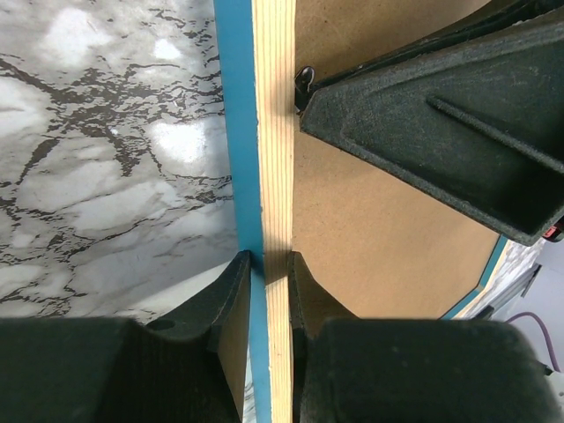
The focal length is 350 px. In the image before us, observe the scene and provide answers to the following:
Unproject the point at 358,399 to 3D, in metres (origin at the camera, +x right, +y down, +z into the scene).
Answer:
(0.006, 0.016, 0.029)

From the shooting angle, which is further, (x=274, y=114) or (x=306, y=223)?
(x=306, y=223)

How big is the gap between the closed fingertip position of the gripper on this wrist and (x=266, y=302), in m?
0.020

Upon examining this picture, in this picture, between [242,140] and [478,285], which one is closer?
[242,140]

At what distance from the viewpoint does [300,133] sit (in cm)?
13.3

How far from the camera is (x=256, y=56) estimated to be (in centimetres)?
9.5

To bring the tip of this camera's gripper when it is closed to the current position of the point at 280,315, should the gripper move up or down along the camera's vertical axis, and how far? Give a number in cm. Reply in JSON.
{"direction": "down", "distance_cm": 2.9}

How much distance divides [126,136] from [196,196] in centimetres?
3.4

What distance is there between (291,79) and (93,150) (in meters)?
0.062

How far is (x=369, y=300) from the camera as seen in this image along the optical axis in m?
0.244

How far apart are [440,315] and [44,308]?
379 mm

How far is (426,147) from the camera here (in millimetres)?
103

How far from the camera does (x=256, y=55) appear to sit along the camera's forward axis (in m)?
0.095

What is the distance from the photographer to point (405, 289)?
0.278 meters

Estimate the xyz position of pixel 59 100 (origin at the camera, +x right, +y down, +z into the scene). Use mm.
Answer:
(-58, -30, 88)

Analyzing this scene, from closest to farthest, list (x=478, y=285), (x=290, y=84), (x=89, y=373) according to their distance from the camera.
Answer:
(x=89, y=373), (x=290, y=84), (x=478, y=285)

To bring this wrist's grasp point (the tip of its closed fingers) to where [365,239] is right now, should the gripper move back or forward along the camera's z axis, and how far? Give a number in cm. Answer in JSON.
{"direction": "forward", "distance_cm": 5.0}

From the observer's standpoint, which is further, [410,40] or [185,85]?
[410,40]

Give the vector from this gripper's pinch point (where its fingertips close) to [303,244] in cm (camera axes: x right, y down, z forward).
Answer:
(1.6, -0.5, 1.6)

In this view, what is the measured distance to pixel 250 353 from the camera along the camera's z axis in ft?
0.621

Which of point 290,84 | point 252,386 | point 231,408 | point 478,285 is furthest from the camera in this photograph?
point 478,285

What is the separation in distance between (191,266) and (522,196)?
0.121 m

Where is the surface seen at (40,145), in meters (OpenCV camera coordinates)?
(-0.065, -0.019, 0.090)

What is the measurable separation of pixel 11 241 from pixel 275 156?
81 mm

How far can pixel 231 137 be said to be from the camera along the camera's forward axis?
4.78 inches

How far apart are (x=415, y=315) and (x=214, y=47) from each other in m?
0.303

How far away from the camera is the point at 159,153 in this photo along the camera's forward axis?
0.111 metres
